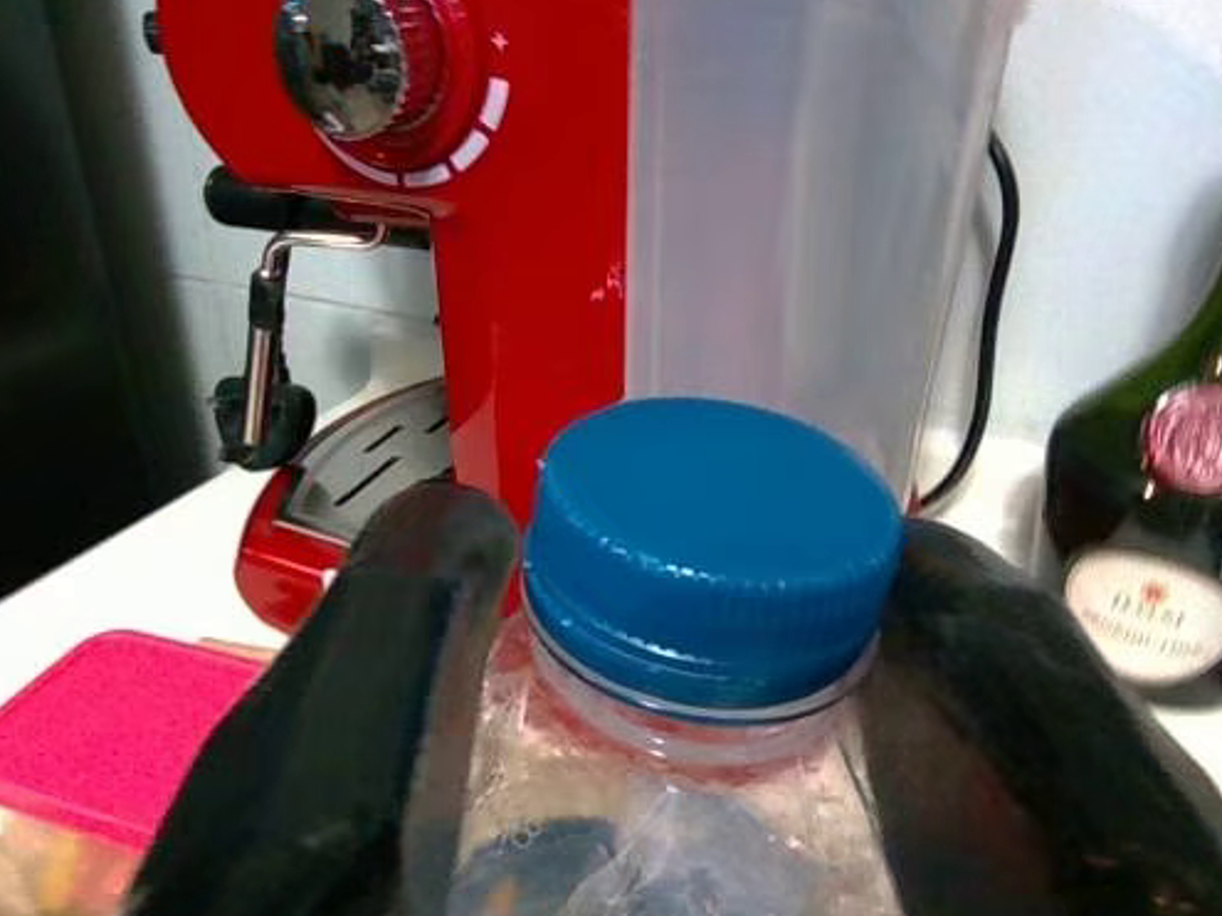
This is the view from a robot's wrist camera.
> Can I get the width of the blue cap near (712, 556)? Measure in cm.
Something like 2.9 cm.
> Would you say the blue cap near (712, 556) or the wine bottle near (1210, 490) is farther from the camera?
The wine bottle is the farther one.
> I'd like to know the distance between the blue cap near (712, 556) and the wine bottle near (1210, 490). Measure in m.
Around 0.300 m, point to point.
